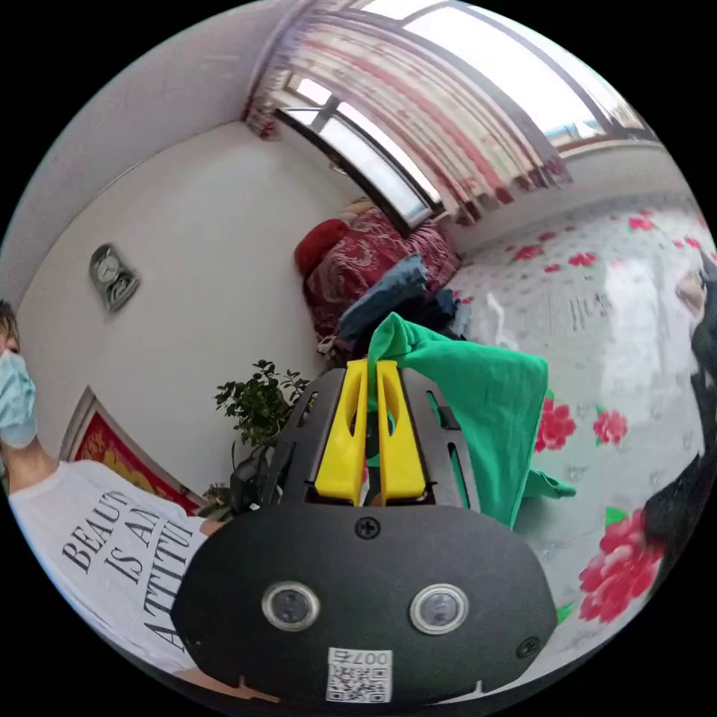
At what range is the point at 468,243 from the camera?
1.295m

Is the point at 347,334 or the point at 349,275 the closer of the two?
the point at 347,334

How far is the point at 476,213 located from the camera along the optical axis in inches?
42.34

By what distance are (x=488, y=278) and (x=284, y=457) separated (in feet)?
4.049

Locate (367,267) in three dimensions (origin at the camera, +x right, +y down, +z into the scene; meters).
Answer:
(0.058, -0.513, 1.049)

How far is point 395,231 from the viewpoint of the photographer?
3.911ft

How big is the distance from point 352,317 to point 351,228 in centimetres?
85.3

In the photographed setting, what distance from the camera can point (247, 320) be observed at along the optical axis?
118.9 cm

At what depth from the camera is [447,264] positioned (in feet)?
4.230

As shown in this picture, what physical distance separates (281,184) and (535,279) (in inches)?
72.64

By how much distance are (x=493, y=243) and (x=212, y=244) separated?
1.917 metres

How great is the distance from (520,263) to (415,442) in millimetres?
1216

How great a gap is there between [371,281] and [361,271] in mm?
78

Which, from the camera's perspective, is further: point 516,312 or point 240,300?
point 240,300

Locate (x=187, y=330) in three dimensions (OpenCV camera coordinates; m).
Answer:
(-1.002, -0.200, 0.993)

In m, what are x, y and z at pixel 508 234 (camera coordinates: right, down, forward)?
(1.029, -0.885, 1.044)

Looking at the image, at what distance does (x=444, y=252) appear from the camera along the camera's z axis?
1289mm

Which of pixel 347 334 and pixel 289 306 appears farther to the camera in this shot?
pixel 289 306

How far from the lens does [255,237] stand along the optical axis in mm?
1193

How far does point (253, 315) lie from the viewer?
1208mm

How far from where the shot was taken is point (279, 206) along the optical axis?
1266 millimetres
